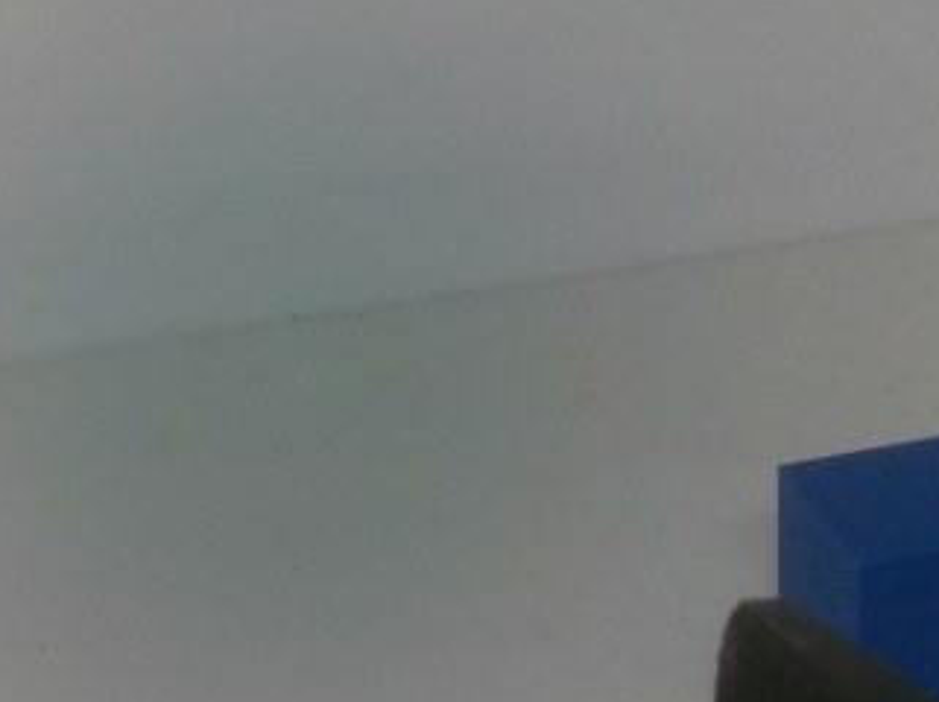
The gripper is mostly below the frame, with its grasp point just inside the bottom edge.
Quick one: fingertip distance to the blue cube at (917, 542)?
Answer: My estimate: 26.8 cm.
